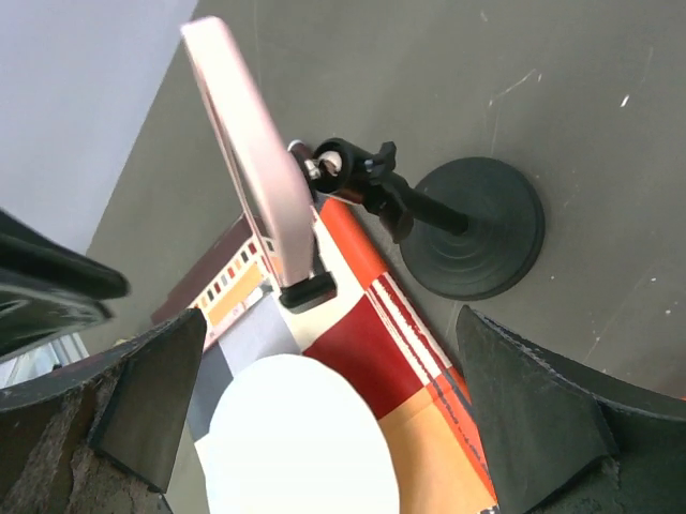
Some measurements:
(1) how far away is the spot at pixel (641,281) from the stand at (477,230)
Solution: ~109 mm
(2) Need depth of the spot at pixel (495,80) from the camera.
Solution: Roughly 336 mm.
(3) Depth to the spot at pixel (595,109), please.
Solution: I'd estimate 294 mm.
